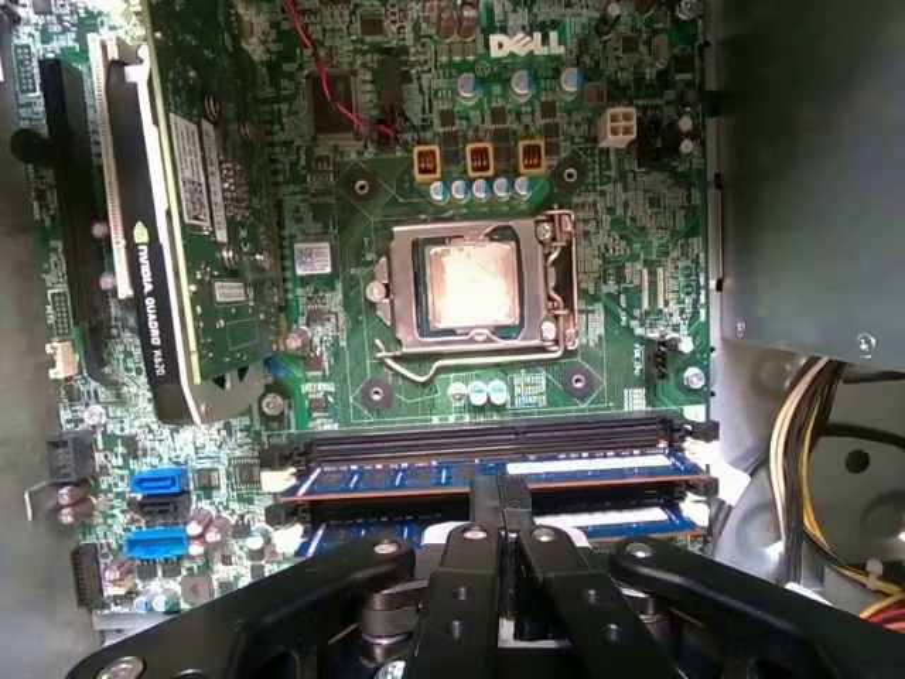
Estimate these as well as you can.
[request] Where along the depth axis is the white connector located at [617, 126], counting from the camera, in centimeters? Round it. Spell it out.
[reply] Nineteen centimetres
